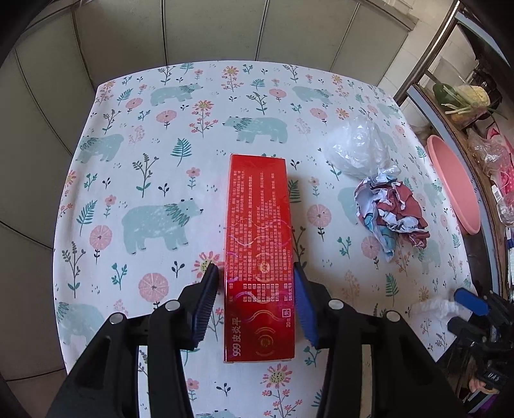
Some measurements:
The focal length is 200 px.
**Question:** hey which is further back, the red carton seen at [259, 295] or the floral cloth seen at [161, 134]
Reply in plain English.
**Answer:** The floral cloth, I'd say.

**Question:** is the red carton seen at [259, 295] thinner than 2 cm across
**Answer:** no

